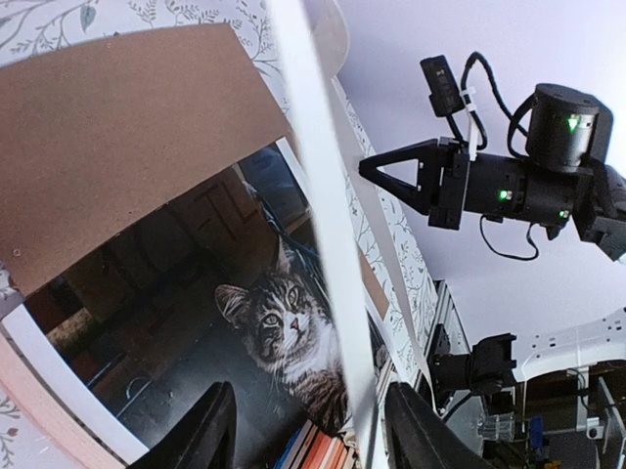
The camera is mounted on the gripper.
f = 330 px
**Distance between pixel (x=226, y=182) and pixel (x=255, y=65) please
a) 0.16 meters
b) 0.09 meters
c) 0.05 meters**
a

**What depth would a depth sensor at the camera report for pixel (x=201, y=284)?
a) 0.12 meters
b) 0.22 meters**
b

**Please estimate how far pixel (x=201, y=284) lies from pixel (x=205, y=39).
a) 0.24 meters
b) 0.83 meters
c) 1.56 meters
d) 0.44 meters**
a

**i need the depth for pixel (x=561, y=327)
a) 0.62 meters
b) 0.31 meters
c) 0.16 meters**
a

